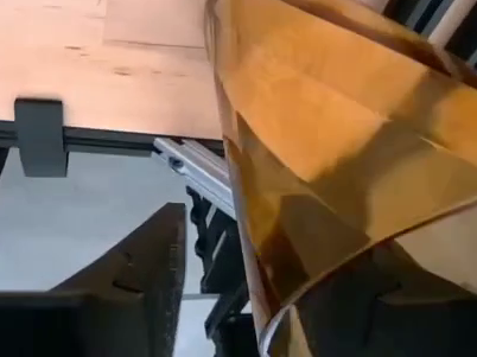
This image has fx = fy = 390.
**Question:** tool tip to the amber tumbler located at 382,144, distance please
[1] 5mm [2] 21mm [3] 42mm [4] 10mm
**Answer:** [3]

